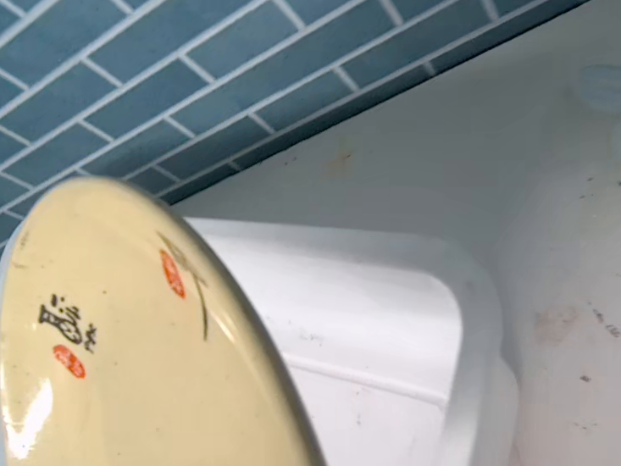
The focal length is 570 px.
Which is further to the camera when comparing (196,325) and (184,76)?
(184,76)

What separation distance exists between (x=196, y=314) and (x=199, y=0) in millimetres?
374

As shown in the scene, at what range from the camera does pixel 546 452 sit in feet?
1.084

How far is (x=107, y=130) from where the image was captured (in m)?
0.560

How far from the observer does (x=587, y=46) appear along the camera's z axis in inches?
16.37

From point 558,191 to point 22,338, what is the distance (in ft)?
1.113

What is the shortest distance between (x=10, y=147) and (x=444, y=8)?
1.349 ft

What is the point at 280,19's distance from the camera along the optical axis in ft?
1.499

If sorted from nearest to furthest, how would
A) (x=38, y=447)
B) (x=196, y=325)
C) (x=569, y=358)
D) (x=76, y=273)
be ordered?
(x=196, y=325) < (x=76, y=273) < (x=38, y=447) < (x=569, y=358)

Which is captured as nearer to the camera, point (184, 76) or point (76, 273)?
point (76, 273)

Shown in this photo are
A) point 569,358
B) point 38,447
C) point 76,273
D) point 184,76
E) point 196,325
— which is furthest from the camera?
point 184,76

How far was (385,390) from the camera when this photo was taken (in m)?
0.404

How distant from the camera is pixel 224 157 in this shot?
59.8cm

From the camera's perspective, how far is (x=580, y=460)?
1.044 feet

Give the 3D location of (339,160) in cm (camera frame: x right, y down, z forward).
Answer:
(2.8, -5.6, 51.4)

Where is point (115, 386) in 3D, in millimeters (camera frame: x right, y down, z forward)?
(-51, 39, 150)

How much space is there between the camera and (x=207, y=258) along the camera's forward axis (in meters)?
0.101

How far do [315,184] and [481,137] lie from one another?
0.496ft

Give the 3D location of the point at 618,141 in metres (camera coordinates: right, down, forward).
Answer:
(0.206, -0.055, 0.376)

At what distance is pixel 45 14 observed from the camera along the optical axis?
44.7 cm

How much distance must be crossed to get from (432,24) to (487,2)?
0.141 feet

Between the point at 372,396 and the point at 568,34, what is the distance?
287 mm
